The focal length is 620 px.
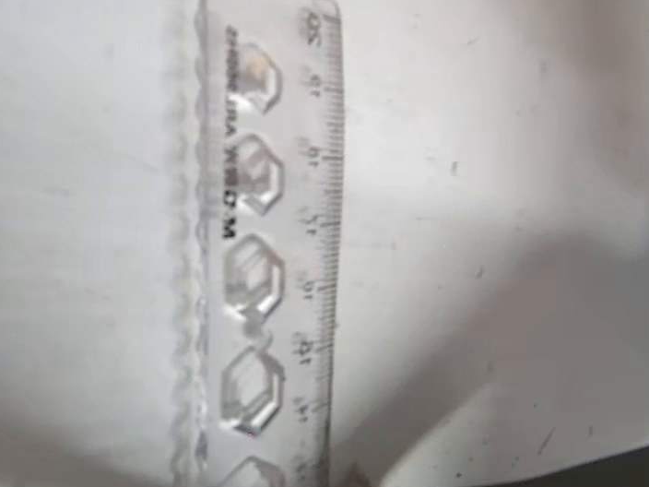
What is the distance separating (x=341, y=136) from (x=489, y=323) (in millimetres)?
63

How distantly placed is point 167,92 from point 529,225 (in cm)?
10.0

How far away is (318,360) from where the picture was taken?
106 mm

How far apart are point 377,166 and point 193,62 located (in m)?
0.040

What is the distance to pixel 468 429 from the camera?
145mm

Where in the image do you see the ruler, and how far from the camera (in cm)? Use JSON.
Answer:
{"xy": [259, 246], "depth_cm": 9.4}

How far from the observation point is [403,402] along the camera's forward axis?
0.413 ft

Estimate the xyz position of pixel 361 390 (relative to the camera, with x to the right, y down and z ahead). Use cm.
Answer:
(0.6, 2.6, 11.6)

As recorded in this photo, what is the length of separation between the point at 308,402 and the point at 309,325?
0.013 metres

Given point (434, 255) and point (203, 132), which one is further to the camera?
point (434, 255)

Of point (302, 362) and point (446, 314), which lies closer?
point (302, 362)

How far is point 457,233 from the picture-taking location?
5.13 inches

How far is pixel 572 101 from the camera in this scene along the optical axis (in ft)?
0.525

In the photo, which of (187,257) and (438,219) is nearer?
(187,257)

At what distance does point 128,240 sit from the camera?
0.078 metres

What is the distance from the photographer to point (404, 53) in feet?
0.364

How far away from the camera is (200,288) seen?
8.8 centimetres

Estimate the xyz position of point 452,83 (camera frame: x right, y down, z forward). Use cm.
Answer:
(2.3, -2.7, 12.2)
